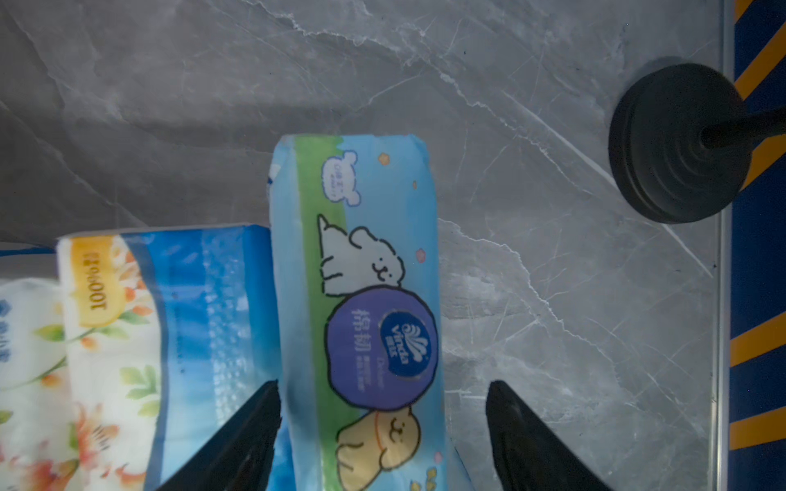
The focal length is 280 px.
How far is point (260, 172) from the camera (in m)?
0.184
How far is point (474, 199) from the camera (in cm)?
20.3
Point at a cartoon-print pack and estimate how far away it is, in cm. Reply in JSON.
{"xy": [361, 255], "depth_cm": 9.2}
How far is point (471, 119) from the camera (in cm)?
20.2
